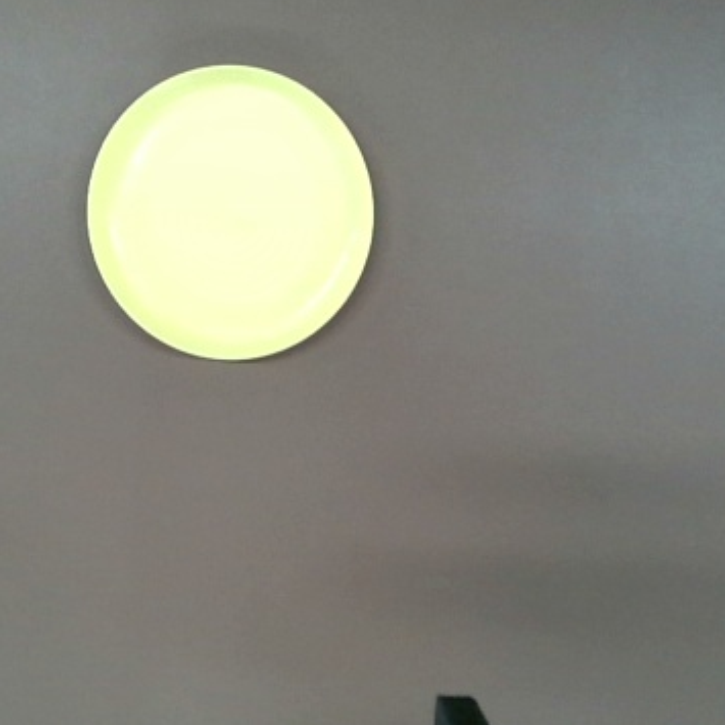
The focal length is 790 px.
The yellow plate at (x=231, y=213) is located 41.2 cm from the end effector's fingertips.
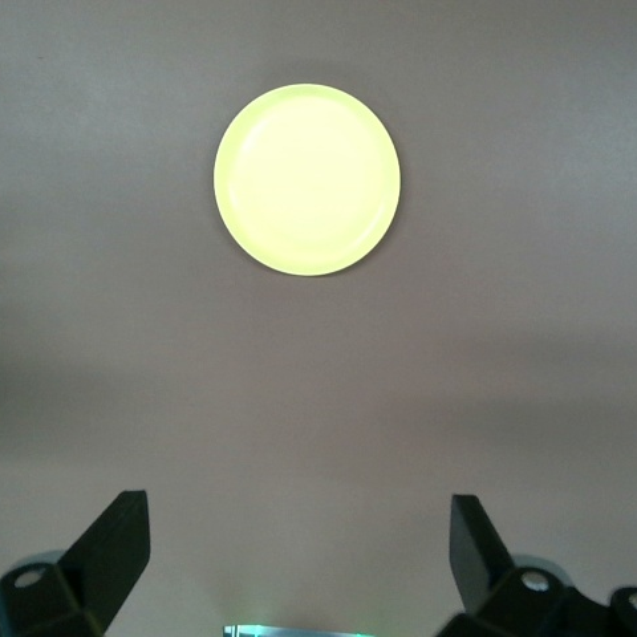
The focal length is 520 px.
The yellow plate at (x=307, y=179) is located 41.3 cm from the end effector's fingertips.
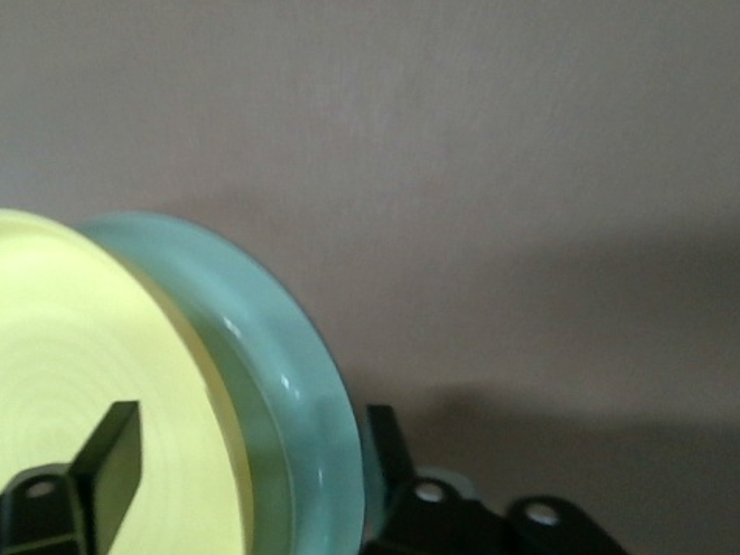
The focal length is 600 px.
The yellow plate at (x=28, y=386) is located 12.0 cm from the end effector's fingertips.
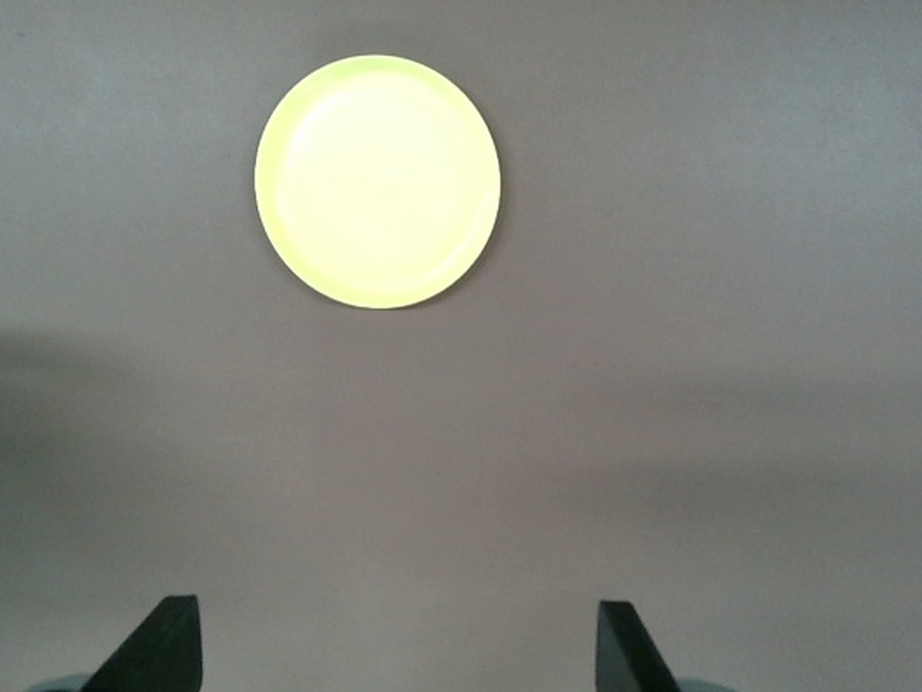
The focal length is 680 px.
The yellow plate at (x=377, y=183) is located 41.4 cm from the end effector's fingertips.
